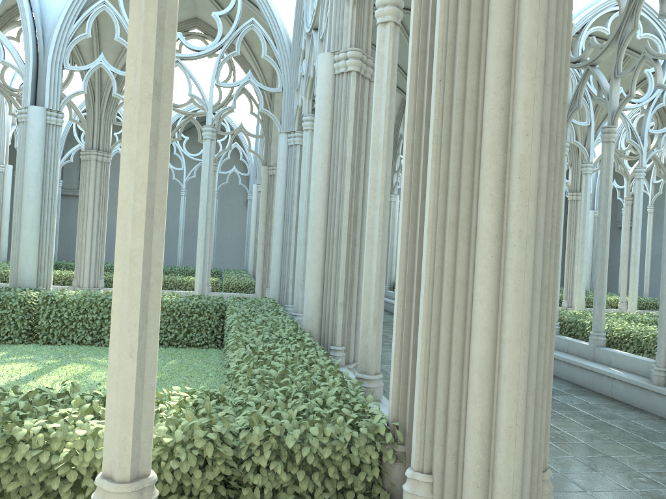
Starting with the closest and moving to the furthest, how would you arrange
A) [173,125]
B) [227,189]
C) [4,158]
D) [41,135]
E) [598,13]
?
1. [41,135]
2. [598,13]
3. [4,158]
4. [173,125]
5. [227,189]

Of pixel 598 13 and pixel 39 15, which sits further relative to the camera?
pixel 598 13

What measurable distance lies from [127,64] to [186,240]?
2575 cm

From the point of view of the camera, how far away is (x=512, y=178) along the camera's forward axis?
8.42 feet

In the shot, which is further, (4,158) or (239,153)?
(239,153)

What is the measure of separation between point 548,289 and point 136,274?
191 cm

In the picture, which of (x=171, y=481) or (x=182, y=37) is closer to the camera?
(x=171, y=481)

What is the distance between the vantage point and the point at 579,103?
10.0 meters

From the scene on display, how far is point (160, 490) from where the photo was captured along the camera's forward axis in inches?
112

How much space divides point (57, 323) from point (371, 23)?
6.72 meters

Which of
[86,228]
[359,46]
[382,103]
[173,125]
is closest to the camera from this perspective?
[382,103]

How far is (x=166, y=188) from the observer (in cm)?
254

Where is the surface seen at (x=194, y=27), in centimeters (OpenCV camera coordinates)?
(-368, -588, 1527)

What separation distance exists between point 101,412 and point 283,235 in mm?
8049

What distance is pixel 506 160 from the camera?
261 centimetres

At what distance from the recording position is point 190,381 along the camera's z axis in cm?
737

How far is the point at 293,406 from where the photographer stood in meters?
3.64

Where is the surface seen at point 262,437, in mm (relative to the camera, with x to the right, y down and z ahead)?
(-361, 963, 2951)

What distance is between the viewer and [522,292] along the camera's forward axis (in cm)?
253

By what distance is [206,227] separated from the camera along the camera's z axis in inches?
426

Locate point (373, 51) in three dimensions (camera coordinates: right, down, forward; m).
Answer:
(1.16, -5.68, 16.53)

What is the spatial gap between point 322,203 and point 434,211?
12.4ft

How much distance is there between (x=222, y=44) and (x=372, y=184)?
280 inches
